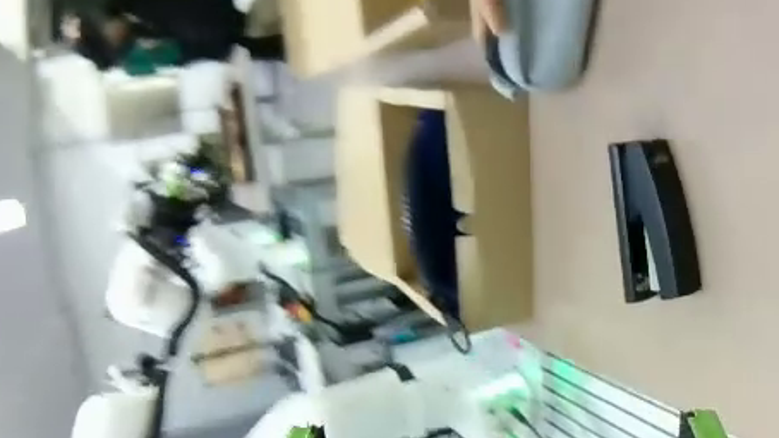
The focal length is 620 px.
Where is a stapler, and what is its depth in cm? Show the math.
Position in the image: (654, 219)
Opposite edges: (645, 139), (664, 299)
Span in the image = sqrt((664 - 645)**2 + (299 - 139)**2) = 161 px
Physical span ~ 11.4 cm
Depth = focal length * physical span / span in the image = 620 * 11.4 / 161 = 43.9 cm
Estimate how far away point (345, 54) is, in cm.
72.9
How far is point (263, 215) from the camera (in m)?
2.639
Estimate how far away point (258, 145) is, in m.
2.275
